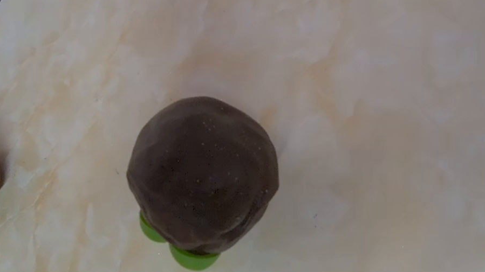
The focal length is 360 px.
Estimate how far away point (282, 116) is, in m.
0.180
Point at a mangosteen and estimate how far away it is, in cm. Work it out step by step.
Location: (203, 174)
Edges: (144, 125), (252, 226)
Span in pixels = sqrt((252 - 144)**2 + (226 - 125)**2) = 148 px
True span ~ 5.7 cm
Distance from the camera = focal length * true span / span in pixels = 360 * 5.7 / 148 = 13.9 cm
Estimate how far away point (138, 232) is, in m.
0.204
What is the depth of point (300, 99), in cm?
17.7
